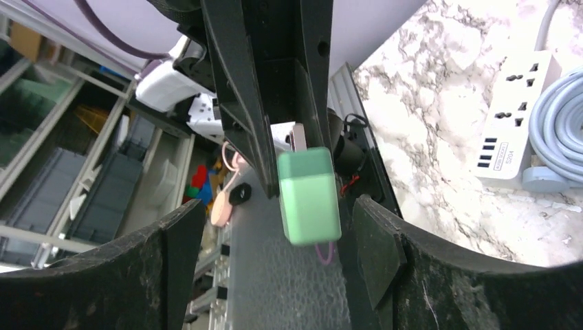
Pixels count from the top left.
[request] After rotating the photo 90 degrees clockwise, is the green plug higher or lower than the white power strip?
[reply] higher
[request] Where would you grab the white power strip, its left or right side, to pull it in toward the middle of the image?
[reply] left
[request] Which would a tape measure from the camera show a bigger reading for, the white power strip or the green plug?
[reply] the white power strip
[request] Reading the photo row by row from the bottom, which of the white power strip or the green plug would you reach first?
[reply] the green plug
